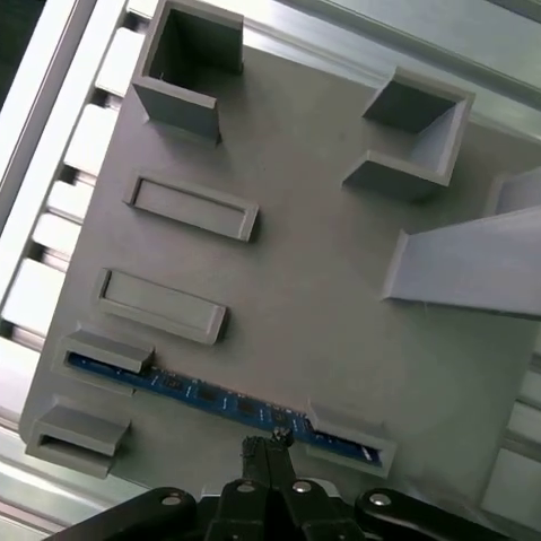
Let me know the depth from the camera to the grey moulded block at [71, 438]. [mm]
182 mm.
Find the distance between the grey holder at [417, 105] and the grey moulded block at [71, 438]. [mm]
196 mm.
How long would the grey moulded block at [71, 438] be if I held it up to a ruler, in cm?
4 cm.
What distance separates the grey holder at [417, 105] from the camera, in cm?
18 cm.
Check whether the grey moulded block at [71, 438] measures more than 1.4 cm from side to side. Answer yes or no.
Yes.
